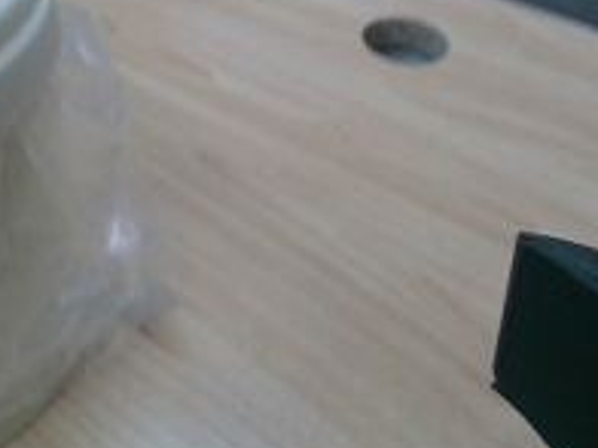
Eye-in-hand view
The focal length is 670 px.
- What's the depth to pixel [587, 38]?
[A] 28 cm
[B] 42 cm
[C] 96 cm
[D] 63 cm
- B
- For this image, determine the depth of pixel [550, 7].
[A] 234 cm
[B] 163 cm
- B
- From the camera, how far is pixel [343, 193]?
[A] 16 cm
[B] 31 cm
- B
